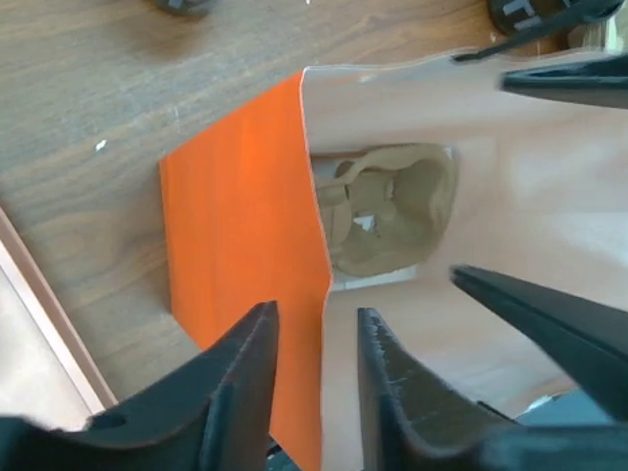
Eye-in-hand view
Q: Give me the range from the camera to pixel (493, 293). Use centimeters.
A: about 16.6 centimeters
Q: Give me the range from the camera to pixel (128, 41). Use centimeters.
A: about 36.4 centimeters
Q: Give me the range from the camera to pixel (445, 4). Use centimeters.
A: about 46.7 centimeters
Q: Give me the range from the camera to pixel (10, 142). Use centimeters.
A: about 34.0 centimeters
